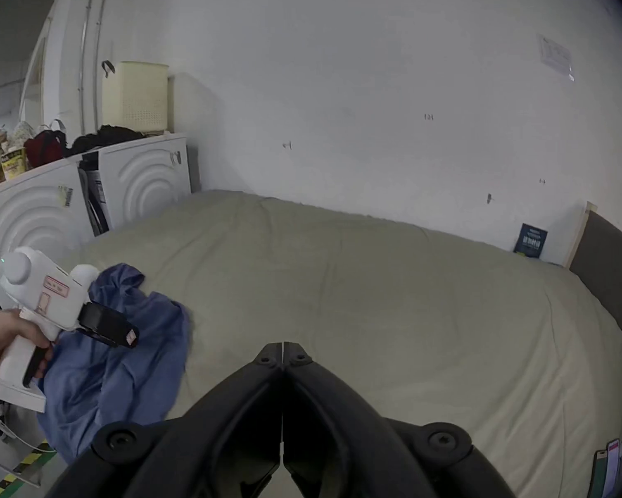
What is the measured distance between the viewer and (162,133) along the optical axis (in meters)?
1.154

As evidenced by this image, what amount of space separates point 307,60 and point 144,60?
1354mm

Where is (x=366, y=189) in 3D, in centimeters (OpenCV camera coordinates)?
(25.6, -26.8, 104.0)

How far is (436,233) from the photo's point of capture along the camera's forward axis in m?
0.893

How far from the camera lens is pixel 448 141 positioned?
81.8 cm

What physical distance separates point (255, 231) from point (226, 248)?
0.139 m

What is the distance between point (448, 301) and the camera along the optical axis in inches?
19.99

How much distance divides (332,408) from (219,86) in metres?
1.463

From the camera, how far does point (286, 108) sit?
996mm

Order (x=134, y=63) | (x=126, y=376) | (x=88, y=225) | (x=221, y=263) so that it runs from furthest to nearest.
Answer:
(x=134, y=63)
(x=88, y=225)
(x=221, y=263)
(x=126, y=376)

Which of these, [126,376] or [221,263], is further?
[221,263]

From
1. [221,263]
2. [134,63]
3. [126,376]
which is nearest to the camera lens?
[126,376]

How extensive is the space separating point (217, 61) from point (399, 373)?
1555 mm

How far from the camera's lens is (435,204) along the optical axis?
949 mm

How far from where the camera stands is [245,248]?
65.8 centimetres

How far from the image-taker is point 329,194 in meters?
1.112

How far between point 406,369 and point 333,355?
0.425 feet

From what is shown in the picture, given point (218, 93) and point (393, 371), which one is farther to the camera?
point (218, 93)

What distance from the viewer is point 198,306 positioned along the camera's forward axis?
1.431ft

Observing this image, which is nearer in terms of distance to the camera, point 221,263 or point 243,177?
point 221,263

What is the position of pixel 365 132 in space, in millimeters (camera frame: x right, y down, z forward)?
(249, -504, 929)

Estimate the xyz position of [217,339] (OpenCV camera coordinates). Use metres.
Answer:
(-0.162, 0.161, 0.374)

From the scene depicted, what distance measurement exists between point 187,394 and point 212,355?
0.269 feet
